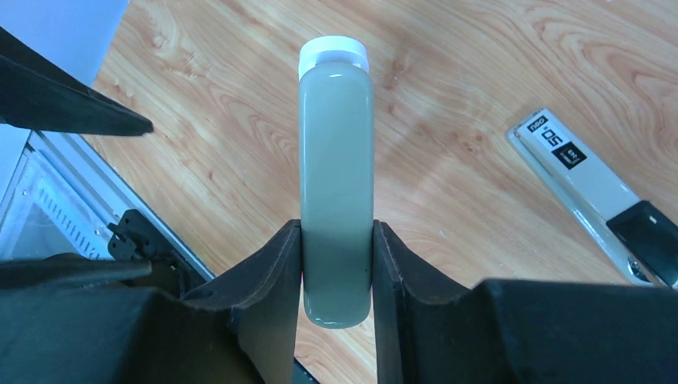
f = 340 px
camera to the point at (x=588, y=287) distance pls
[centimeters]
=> 3.4 cm.
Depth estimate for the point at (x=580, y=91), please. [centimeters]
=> 25.3 cm.
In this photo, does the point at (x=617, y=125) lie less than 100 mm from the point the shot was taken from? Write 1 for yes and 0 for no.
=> 0
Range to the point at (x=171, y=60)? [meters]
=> 0.387 m.
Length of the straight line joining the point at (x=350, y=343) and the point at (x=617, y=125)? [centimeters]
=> 28.6 cm.
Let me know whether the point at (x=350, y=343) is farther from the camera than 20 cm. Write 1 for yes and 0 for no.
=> 1
